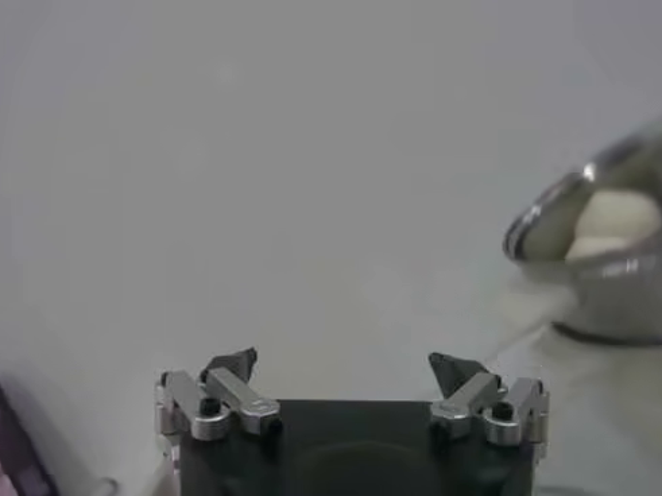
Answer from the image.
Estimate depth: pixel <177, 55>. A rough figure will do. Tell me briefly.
66 centimetres or so.

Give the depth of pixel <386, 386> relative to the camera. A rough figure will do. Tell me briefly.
The depth is 71 centimetres.

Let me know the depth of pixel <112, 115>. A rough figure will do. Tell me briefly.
68 centimetres from the camera.

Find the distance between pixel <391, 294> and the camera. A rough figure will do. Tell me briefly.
Pixel <391, 294> sits about 69 centimetres away.

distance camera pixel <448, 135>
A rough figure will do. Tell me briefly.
Approximately 66 centimetres.

